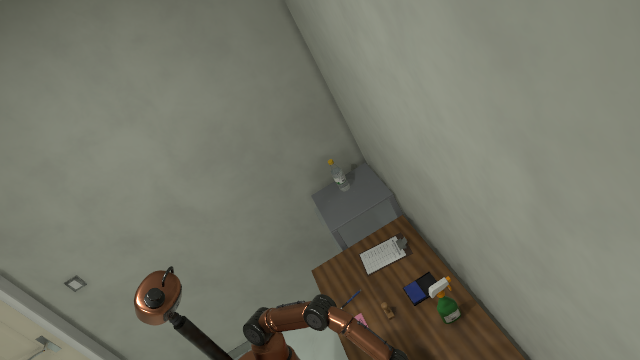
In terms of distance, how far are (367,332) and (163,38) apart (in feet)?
5.116

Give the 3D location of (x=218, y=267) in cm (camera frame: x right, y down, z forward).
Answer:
(-63.7, 54.9, 263.8)

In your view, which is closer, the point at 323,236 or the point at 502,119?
the point at 502,119

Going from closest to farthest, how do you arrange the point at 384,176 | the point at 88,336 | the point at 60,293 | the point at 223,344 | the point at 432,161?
1. the point at 432,161
2. the point at 384,176
3. the point at 60,293
4. the point at 88,336
5. the point at 223,344

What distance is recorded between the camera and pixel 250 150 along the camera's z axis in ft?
7.650

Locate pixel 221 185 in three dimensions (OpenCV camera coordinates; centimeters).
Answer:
(-55.8, 3.1, 238.0)

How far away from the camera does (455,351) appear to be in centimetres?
159.9

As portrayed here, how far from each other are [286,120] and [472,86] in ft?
5.424

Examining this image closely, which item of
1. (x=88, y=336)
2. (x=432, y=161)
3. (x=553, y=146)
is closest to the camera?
(x=553, y=146)

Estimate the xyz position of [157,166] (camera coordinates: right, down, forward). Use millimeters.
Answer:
(-859, -71, 2221)

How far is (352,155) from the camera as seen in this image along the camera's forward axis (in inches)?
99.94

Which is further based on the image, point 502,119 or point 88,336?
point 88,336

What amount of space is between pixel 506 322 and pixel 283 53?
5.149ft

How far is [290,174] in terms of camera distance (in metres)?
2.476

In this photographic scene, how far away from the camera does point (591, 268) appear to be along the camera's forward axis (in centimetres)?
70.2

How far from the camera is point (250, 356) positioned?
69.39 inches

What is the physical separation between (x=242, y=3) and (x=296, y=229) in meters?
1.359

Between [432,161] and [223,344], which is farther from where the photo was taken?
[223,344]

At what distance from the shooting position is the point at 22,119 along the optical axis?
193.3cm

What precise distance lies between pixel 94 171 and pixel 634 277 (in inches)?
87.58

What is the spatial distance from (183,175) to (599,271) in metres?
2.009

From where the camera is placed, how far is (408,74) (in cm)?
99.4

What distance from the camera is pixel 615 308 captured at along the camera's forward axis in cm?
70.4
